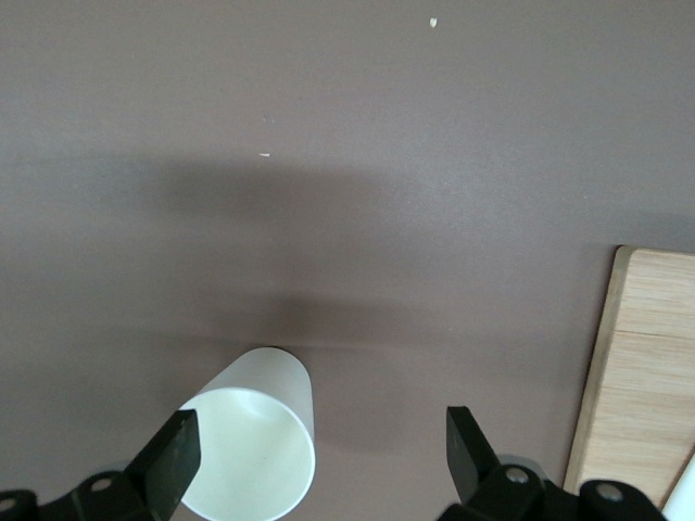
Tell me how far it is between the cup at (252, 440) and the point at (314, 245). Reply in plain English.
Estimated: 12.9 cm.

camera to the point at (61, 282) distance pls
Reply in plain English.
Somewhere near 27.6 cm.

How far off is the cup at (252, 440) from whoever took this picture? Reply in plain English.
26.5 cm from the camera.

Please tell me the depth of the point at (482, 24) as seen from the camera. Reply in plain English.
Around 24.6 cm.

